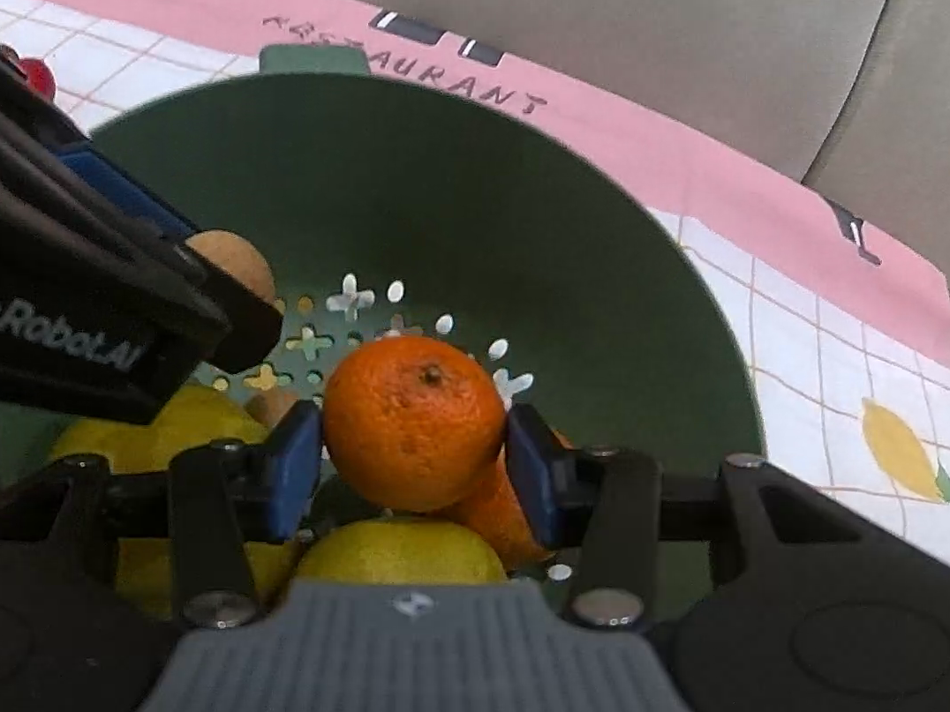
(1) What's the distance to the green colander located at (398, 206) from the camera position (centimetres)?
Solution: Close to 21.8cm.
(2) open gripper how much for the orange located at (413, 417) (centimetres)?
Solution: I'd estimate 3.8cm.
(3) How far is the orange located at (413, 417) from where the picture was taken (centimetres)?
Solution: The camera is 12.9cm from the orange located at (413, 417).
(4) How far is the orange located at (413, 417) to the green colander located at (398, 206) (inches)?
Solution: approx 4.0in
